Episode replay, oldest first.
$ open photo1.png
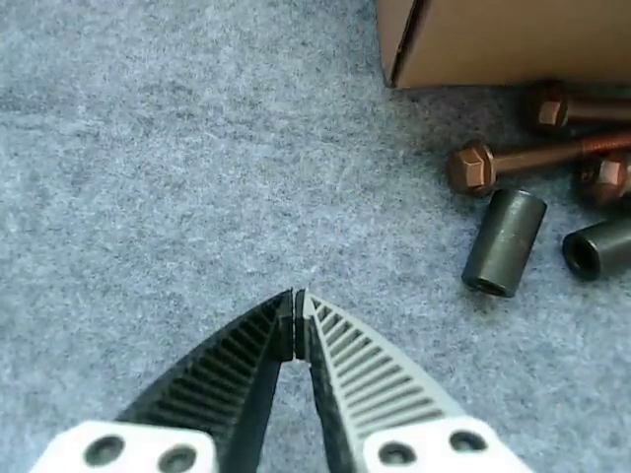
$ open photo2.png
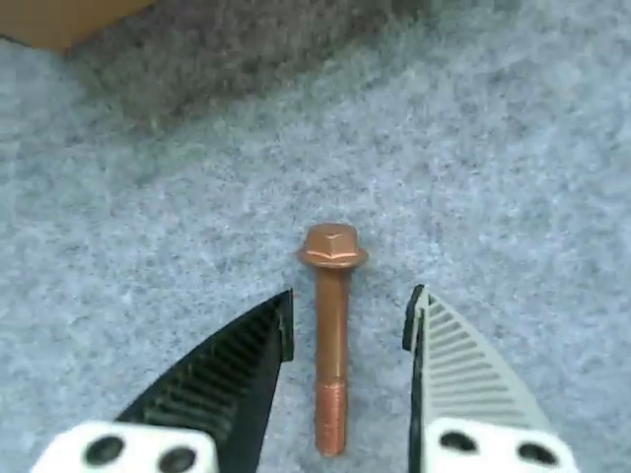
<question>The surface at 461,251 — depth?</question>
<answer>Approximately 0.128 m.</answer>
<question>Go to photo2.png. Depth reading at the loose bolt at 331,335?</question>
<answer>Approximately 0.126 m.</answer>
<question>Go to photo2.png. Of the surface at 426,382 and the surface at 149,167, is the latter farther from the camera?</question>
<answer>Yes.</answer>
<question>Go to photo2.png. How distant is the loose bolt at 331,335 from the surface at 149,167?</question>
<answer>Approximately 0.070 m.</answer>
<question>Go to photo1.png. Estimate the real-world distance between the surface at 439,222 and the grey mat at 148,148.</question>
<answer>Approximately 0.104 m.</answer>
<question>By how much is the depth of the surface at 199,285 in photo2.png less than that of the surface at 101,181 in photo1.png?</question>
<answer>0.020 m.</answer>
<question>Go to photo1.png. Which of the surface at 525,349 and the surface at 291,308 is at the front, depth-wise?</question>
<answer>The surface at 291,308.</answer>
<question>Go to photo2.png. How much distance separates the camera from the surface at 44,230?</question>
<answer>Approximately 0.132 m.</answer>
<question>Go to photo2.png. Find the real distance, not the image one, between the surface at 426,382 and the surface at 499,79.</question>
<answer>Approximately 0.080 m.</answer>
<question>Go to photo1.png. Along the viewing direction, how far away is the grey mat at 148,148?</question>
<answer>Approximately 0.155 m.</answer>
